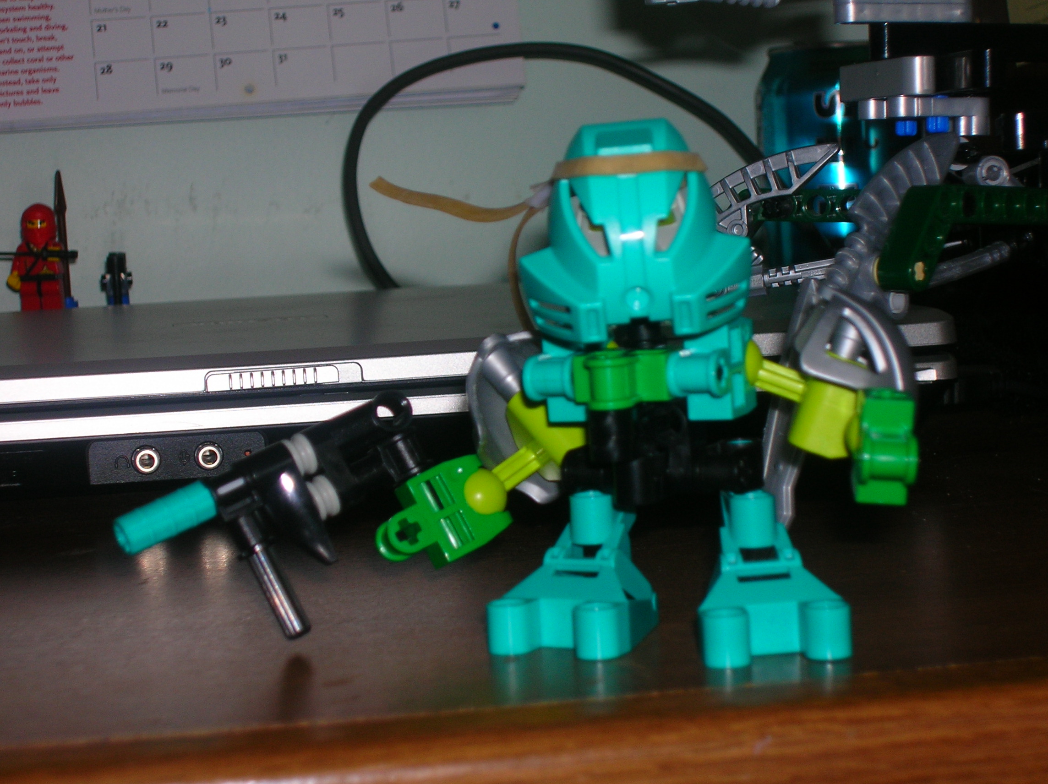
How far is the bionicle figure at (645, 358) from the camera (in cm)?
40.3
